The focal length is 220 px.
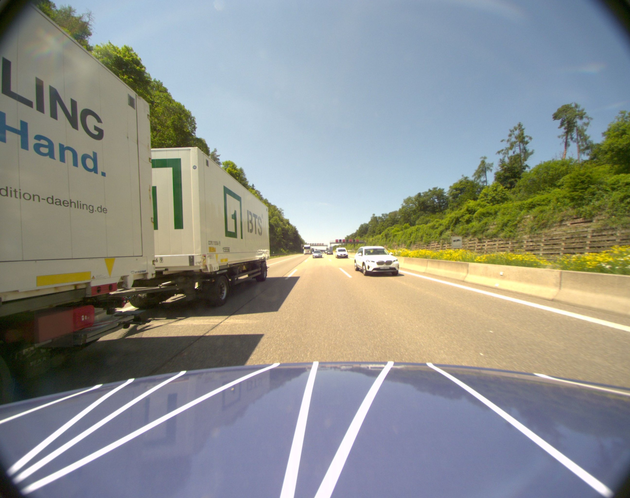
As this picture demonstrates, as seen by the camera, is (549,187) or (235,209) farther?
(549,187)

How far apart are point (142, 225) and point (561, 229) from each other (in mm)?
40656

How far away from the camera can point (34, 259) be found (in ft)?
7.06

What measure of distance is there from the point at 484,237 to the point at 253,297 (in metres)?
45.4

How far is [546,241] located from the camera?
2838 centimetres

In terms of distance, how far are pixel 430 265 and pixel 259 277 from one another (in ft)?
30.7

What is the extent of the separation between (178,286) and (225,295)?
1387 millimetres

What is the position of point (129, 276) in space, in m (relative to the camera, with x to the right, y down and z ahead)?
(-2.71, 0.36, 3.21)

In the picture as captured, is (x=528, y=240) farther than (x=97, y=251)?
Yes

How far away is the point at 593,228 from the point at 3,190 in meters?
39.2

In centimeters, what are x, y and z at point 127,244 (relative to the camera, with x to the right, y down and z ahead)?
(-273, -11, 320)

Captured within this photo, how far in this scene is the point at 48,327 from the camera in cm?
241

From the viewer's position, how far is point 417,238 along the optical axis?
6640cm

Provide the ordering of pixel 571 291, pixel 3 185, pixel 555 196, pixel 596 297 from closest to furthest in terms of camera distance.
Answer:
pixel 3 185
pixel 596 297
pixel 571 291
pixel 555 196

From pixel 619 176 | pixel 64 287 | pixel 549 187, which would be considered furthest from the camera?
pixel 549 187

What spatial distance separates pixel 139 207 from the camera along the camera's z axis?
344 centimetres

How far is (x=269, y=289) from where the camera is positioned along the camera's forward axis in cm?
964

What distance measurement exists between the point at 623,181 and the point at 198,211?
125 ft

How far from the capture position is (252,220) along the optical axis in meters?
9.40

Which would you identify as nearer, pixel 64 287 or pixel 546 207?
pixel 64 287

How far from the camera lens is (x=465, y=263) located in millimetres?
10605

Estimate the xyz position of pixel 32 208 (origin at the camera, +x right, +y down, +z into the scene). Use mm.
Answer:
(-2746, -412, 2138)

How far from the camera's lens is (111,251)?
2.95 meters
